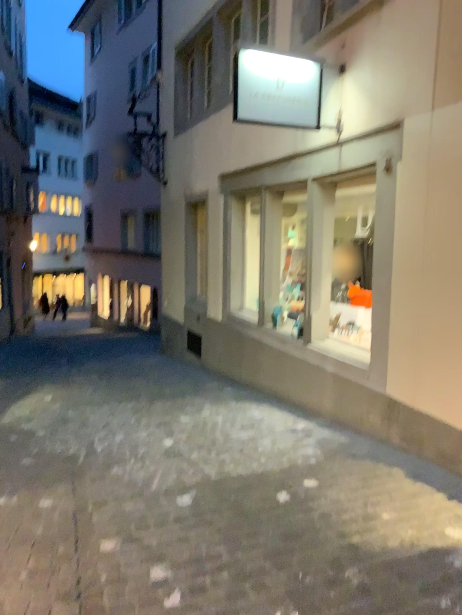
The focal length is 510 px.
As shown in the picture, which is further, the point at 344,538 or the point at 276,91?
the point at 276,91

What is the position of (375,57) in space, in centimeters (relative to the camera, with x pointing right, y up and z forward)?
(115, 192, 405)

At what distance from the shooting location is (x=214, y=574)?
229 centimetres

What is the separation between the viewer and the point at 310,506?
9.47 ft

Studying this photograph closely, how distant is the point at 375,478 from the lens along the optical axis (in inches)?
128

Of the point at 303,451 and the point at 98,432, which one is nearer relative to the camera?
the point at 303,451

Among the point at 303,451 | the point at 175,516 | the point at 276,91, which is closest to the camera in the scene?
the point at 175,516

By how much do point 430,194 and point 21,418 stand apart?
158 inches

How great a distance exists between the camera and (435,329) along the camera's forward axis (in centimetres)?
347

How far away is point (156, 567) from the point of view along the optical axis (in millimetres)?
2350

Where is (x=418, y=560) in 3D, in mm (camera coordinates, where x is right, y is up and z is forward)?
(853, -1173, 2320)

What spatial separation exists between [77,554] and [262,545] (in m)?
0.89

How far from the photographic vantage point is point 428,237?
140 inches

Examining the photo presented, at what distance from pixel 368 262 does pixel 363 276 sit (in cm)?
16

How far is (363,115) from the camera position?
14.0 feet

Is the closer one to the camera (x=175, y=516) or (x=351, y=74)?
(x=175, y=516)

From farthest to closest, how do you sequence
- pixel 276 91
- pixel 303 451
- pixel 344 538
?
1. pixel 276 91
2. pixel 303 451
3. pixel 344 538

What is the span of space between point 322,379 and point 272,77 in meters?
2.78

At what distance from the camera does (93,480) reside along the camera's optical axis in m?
3.38

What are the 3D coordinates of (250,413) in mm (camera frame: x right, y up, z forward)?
(196, -1090, 4965)

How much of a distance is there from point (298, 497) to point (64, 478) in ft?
5.12

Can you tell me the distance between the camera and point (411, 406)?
12.4 feet

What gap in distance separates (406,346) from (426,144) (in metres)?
1.46
